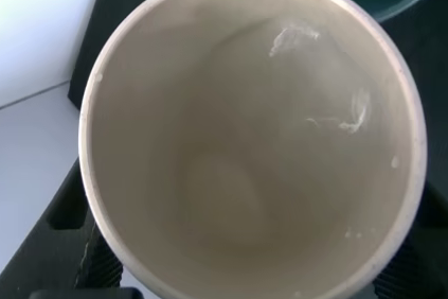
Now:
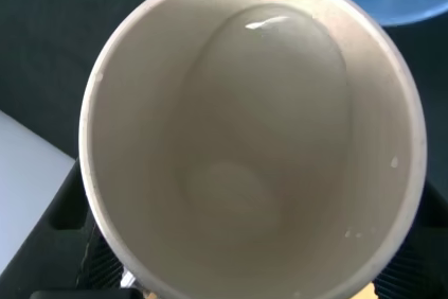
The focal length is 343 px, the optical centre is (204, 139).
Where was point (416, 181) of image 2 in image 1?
on the gripper
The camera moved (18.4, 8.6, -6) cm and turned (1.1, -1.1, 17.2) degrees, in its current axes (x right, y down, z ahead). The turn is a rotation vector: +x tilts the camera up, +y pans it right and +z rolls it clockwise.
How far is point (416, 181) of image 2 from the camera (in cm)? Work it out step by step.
Match in image 1: it moves with the camera, so can't triangulate
Depth by eye ≈ 7.0 cm
